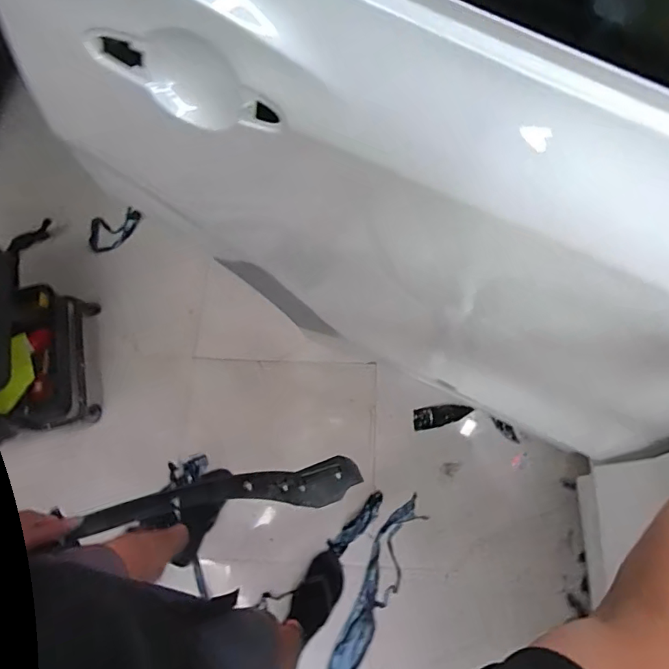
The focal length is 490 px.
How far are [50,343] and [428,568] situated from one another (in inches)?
51.39

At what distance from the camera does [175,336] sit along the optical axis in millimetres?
1747

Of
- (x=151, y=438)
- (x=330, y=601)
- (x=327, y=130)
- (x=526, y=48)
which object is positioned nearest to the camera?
(x=526, y=48)

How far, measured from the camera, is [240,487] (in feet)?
2.773

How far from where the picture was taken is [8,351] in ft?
4.668

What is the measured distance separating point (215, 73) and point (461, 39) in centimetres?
25.8

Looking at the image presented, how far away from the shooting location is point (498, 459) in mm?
1496

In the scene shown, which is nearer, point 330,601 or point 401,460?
point 330,601

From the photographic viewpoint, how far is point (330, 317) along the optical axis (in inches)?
37.32

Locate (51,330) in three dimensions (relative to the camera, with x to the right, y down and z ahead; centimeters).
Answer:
(-87.5, -1.1, 152.7)

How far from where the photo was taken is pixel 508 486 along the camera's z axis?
58.25 inches

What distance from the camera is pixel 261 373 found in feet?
5.492

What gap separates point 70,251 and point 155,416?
0.721m

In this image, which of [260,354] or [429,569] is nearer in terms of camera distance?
[429,569]

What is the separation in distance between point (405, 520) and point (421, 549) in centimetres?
8.6

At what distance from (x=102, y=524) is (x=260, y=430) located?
0.975 meters

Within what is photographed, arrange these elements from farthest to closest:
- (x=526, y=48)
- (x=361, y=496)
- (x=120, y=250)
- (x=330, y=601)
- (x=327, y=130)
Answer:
1. (x=120, y=250)
2. (x=361, y=496)
3. (x=330, y=601)
4. (x=327, y=130)
5. (x=526, y=48)

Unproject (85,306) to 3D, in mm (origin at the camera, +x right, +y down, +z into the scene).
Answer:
(-835, -93, 1654)

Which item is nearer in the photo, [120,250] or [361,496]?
[361,496]

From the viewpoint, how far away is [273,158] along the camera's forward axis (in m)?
0.734

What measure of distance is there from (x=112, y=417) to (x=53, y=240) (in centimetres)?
71.5

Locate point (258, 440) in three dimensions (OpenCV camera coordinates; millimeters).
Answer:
(-254, 352, 1644)

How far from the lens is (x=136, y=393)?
1699mm
